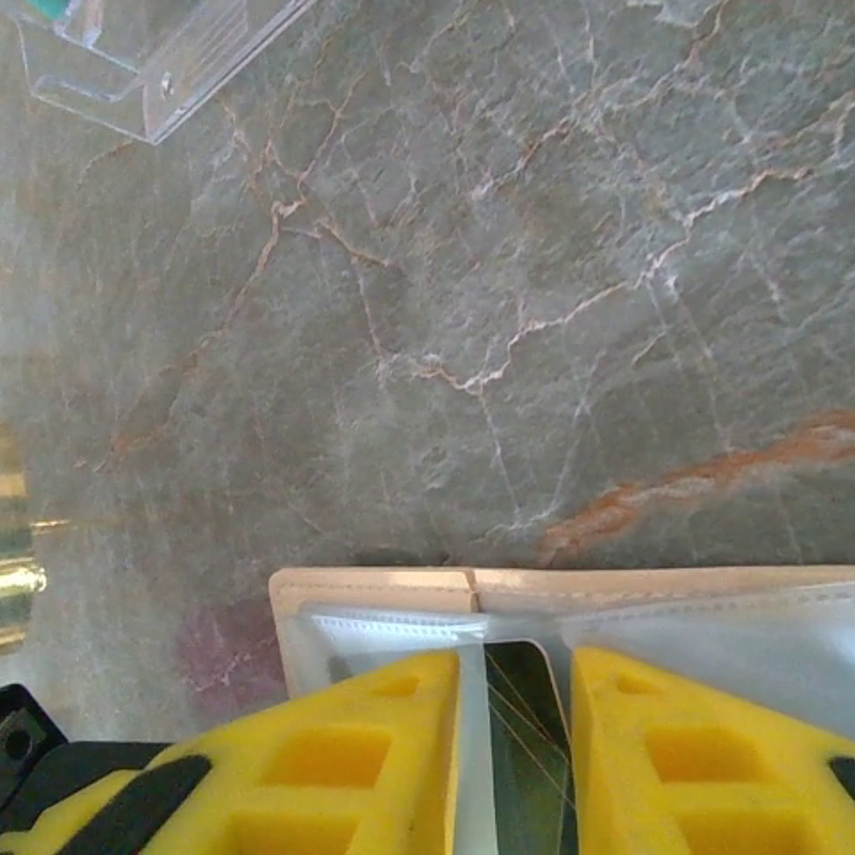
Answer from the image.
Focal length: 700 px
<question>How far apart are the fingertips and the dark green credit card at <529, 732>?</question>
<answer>The fingertips are 0.7 in from the dark green credit card at <529, 732>.</answer>
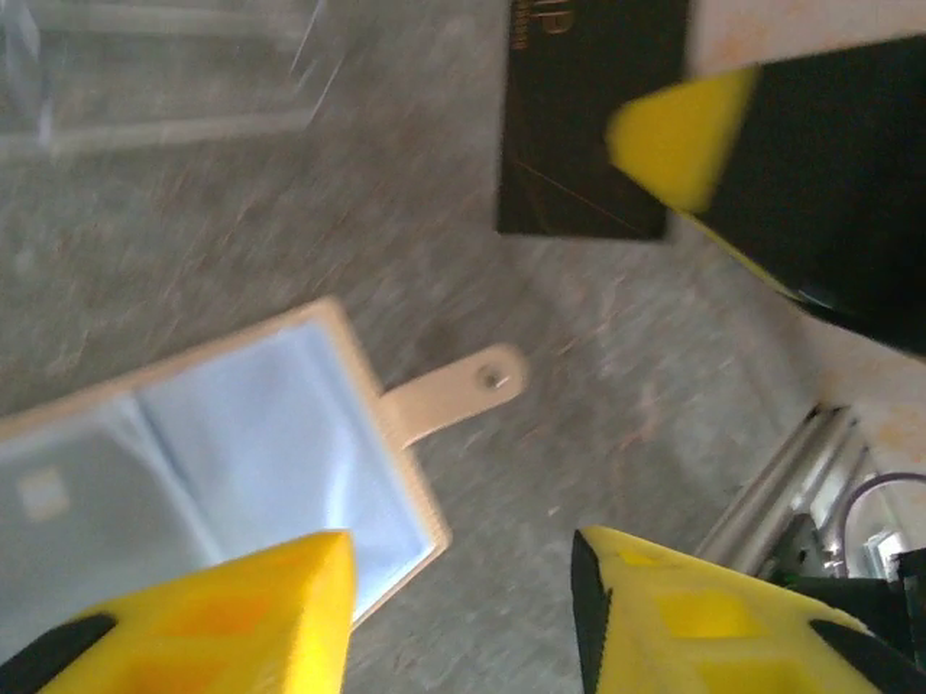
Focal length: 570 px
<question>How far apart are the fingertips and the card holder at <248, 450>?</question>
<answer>The fingertips are 4.2 in from the card holder at <248, 450>.</answer>
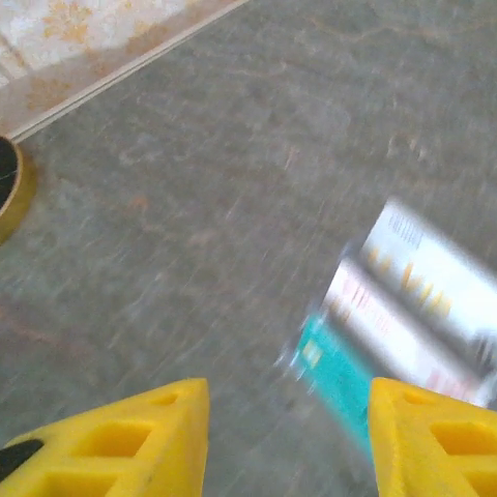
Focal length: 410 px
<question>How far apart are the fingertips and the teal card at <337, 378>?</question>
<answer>The fingertips are 4.9 in from the teal card at <337, 378>.</answer>
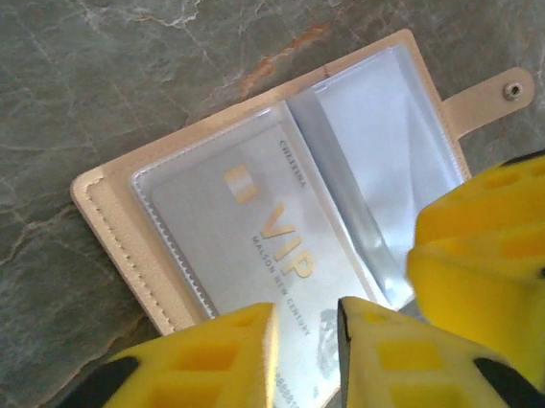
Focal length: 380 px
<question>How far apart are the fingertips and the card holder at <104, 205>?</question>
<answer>The fingertips are 2.5 in from the card holder at <104, 205>.</answer>
